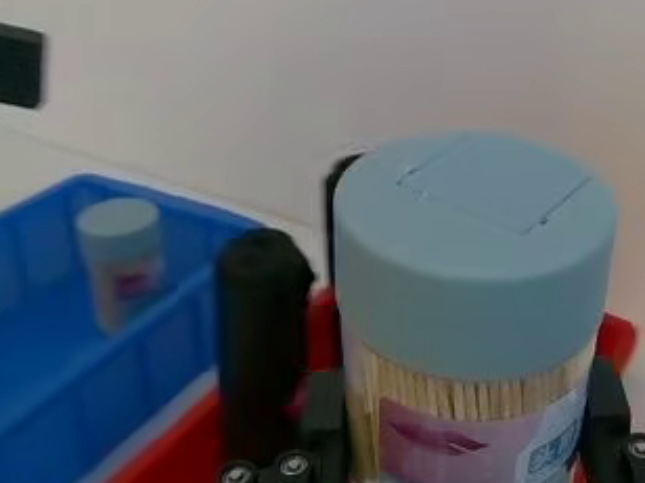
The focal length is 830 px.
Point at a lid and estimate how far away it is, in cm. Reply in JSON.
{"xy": [472, 233], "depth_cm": 12.3}
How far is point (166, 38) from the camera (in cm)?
68.3
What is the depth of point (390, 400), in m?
0.130
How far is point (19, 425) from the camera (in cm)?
38.2
